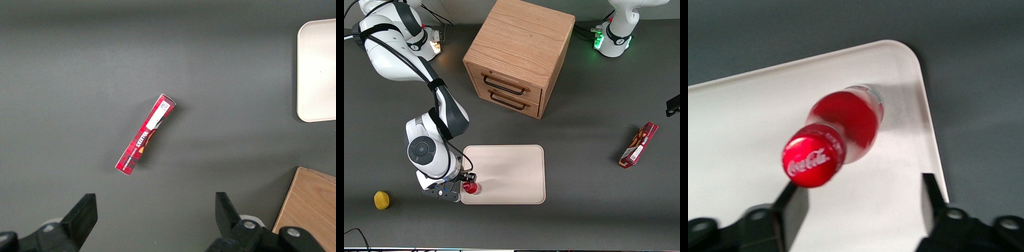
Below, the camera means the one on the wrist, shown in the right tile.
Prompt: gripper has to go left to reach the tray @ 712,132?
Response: Yes

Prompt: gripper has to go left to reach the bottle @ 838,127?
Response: Yes

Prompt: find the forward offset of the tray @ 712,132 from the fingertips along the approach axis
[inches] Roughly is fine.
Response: 6

